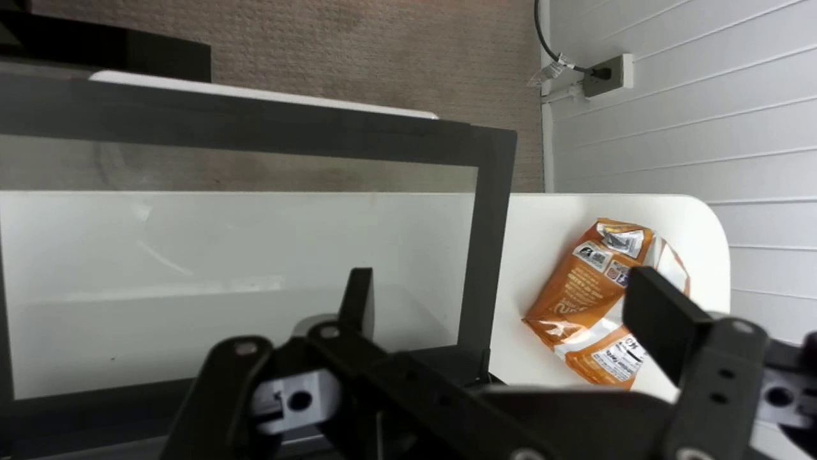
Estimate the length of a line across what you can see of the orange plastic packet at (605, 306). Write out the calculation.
Physical size: about 12.8 cm
Opposite edges: (568, 365), (653, 232)
Size in pixels = sqrt((653 - 568)^2 + (365 - 232)^2) = 158 px
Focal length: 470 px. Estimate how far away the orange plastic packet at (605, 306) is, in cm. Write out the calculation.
Distance from the camera = focal length * physical size / size in pixels = 470 * 12.8 / 158 = 38.1 cm
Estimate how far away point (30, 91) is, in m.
0.195
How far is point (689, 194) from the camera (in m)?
1.007
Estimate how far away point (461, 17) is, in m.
1.234
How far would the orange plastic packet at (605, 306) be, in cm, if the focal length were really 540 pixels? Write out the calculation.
Distance from the camera = focal length * physical size / size in pixels = 540 * 12.8 / 158 = 43.7 cm
